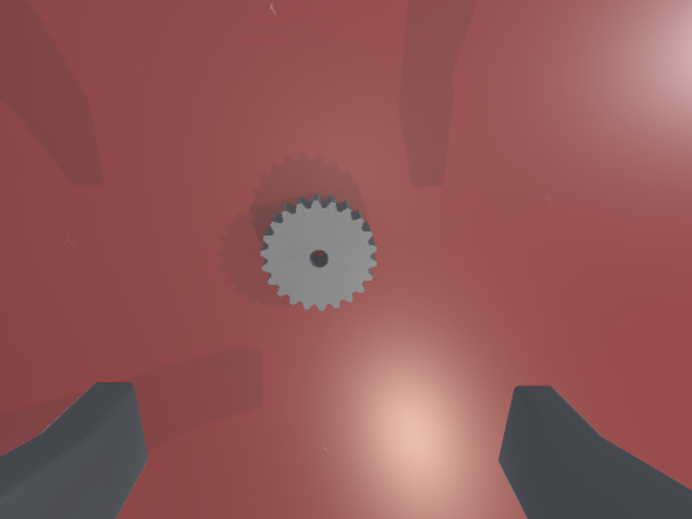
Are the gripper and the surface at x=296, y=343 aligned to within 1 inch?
Yes.
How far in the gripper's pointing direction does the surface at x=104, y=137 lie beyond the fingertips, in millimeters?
51
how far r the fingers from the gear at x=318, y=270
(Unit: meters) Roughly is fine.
0.05
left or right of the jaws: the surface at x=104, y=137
left
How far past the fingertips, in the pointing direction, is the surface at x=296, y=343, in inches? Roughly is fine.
2
